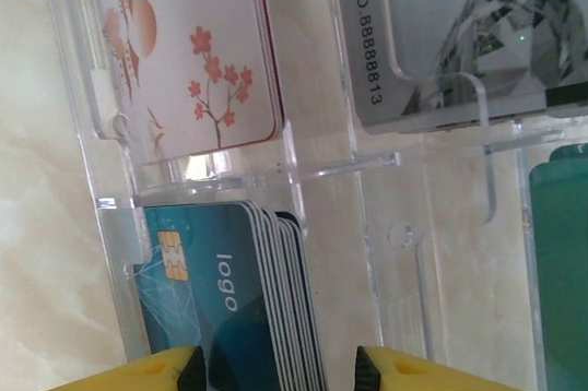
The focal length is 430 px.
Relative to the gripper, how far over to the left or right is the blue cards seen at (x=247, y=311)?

Left 0.6 cm.

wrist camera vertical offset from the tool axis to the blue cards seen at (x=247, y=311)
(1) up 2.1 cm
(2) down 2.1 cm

(1) up 2.1 cm

